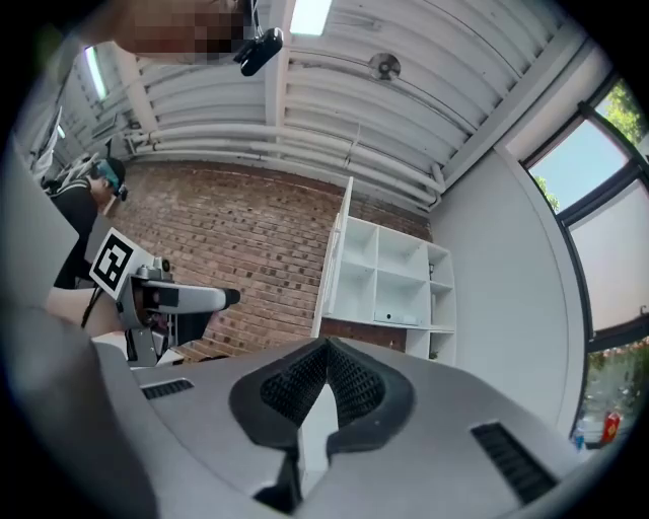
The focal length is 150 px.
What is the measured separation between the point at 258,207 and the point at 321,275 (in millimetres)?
871

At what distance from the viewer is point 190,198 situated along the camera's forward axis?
1204mm

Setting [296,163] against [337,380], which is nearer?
[337,380]

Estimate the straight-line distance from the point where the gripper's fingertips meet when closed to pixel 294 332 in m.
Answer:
1.072

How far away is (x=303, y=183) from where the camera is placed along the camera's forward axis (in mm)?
1537

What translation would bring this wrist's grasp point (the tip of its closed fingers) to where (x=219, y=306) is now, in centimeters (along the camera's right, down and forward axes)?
(-12.0, 0.6, 4.7)

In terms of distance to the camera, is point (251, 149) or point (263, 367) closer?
point (263, 367)

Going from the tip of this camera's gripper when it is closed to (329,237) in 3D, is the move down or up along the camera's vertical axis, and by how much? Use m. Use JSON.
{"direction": "up", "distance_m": 0.216}

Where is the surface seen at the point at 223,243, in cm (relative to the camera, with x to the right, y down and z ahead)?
(-87.4, -10.8, 113.8)

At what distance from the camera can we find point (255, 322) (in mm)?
991

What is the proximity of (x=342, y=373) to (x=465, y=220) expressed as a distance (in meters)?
1.816

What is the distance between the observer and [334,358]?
9.8cm

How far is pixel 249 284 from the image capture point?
1080 mm

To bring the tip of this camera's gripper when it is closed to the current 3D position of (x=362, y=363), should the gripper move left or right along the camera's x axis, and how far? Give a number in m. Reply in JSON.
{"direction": "right", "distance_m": 0.026}

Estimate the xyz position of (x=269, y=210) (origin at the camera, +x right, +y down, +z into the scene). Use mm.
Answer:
(-542, -430, 1334)

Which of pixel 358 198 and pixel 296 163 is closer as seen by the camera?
pixel 296 163

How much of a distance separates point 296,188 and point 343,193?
1.662 ft

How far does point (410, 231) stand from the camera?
5.327ft

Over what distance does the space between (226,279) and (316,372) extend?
1234 mm

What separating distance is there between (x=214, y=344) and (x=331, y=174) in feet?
5.960

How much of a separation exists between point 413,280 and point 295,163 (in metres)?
1.509

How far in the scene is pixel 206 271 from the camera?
1.032 metres

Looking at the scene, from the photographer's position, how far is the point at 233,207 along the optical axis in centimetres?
127.3

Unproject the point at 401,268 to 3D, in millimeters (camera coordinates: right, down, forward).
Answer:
(664, 104, 1304)

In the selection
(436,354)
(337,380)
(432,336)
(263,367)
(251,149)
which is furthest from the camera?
(251,149)

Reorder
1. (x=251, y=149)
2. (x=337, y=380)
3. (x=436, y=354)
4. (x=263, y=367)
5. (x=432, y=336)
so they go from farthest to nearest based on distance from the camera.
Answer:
(x=251, y=149)
(x=432, y=336)
(x=436, y=354)
(x=337, y=380)
(x=263, y=367)

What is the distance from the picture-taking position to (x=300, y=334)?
3.380 ft
